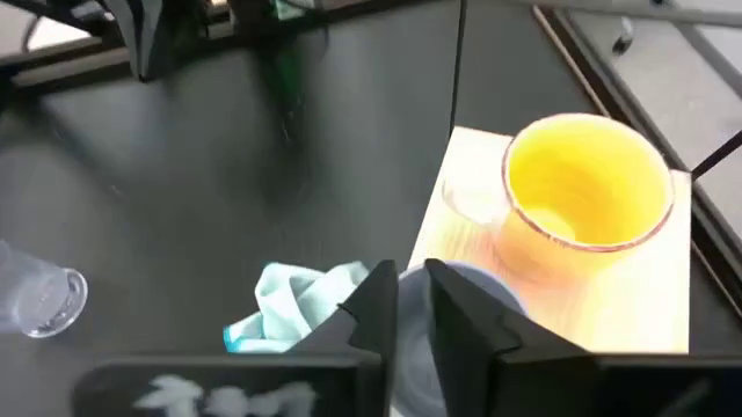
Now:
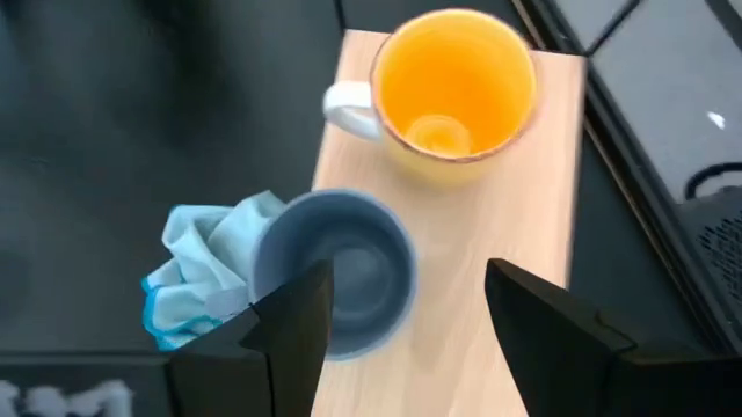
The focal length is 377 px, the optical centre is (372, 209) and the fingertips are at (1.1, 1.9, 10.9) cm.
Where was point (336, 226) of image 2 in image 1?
[429, 307]
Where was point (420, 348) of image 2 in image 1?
out of view
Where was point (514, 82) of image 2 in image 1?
[645, 185]
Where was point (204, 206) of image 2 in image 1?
[298, 267]
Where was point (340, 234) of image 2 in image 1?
[427, 318]
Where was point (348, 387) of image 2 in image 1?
out of view
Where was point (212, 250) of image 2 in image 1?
[301, 309]
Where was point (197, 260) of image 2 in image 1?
[284, 315]
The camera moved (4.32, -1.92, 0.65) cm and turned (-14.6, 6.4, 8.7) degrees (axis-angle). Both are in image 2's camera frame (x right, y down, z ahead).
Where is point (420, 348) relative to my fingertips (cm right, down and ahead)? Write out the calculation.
Match in image 1: out of view, so can't triangulate
Estimated depth ~ 26.7 cm
Right of the camera = (x - centre x) * depth / focal length = (420 - 372) * 26.7 / 377 = 3.4 cm
Down from the camera = (y - centre y) * depth / focal length = (348 - 209) * 26.7 / 377 = 9.8 cm
From the fingertips = (right, down, depth) - fingertips = (3.4, 9.8, 26.7) - (1.1, 1.9, 10.9) = (2.3, 7.9, 15.8) cm
Would closing now pinch that exact spot? no
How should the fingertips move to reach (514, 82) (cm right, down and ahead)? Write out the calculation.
Match in image 1: (645, 185)
Lens distortion: small
Corrected for the turn = (645, 185) rotated by (14.6, -6.4, -8.7) degrees = (586, 52)
Disparity in x = 586 - 514 = 72 px
Pixels from centre = 586 - 372 = 214 px
Depth = (focal length * move right - pixels from centre * move ahead) / disparity = (377 * 4.32 - 214 * 0.65) / 72 = (1628.64 - 139.1) / 72 = 1489.54 / 72 = 20.7 cm
Right of the camera = (x - centre x) * depth / focal length = (514 - 372) * 20.7 / 377 = 7.8 cm
Down from the camera = (y - centre y) * depth / focal length = (82 - 209) * 20.7 / 377 = -7.0 cm
From the fingertips = (right, down, depth) - fingertips = (7.8, -7.0, 20.7) - (1.1, 1.9, 10.9) = (6.7, -8.9, 9.8) cm
Would closing now pinch that exact spot? no
